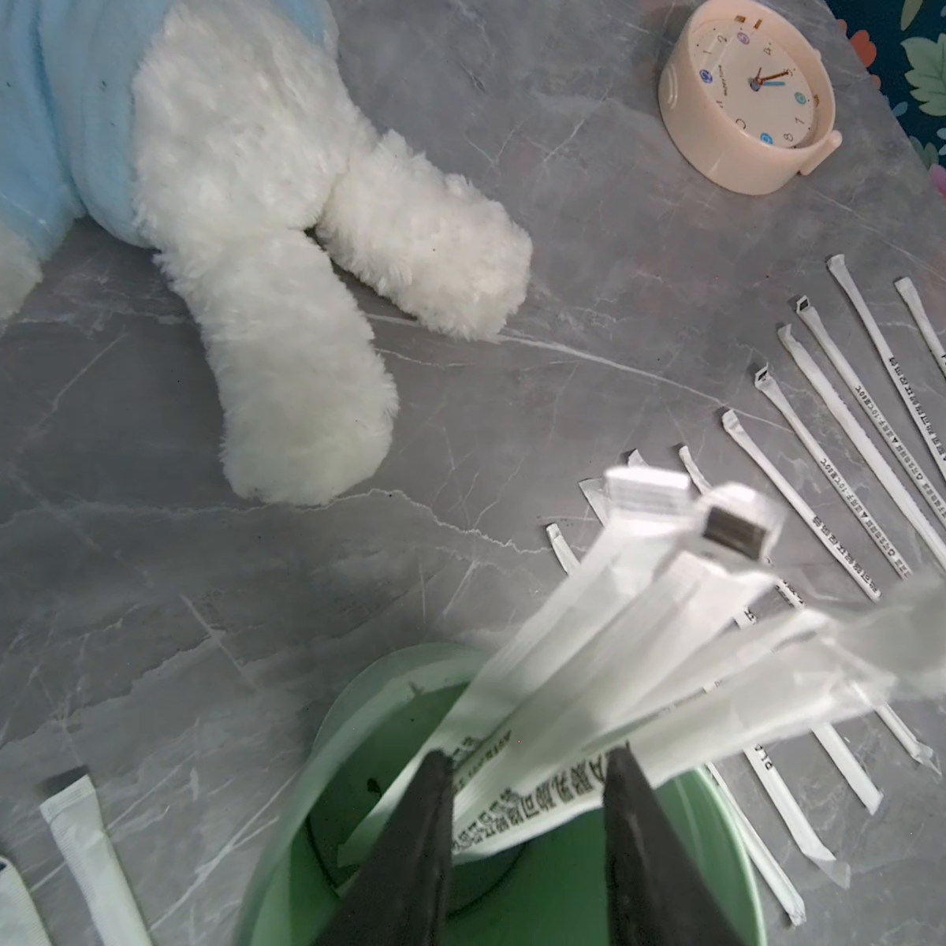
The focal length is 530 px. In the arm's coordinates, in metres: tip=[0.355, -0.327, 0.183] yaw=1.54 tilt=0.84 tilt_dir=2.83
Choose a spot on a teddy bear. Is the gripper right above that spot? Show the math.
Teddy bear: pixel (175, 120)
Going straight down, the gripper lands at: (430, 708)
Offset right in the image ≈ -0.109 m
Offset up in the image ≈ 0.180 m
Image right, in the arm's axes = (cos(yaw), sin(yaw)) = (cos(1.54), sin(1.54)) = (0.031, 1.000)
Image up, in the arm's axes = (-sin(yaw), cos(yaw)) = (-1.000, 0.031)
Move = offset right * image right + offset up * image up = -0.109 * (0.031, 1.000) + 0.180 * (-1.000, 0.031) = (-0.183, -0.103) m
New position = tip + move = (0.355, -0.327) + (-0.183, -0.103) = (0.172, -0.430) m
Distance to move = sqrt((-0.183)^2 + (-0.103)^2) = 0.210 m
Lined up (within 0.02 m)? 0.210 >= 0.02, so no
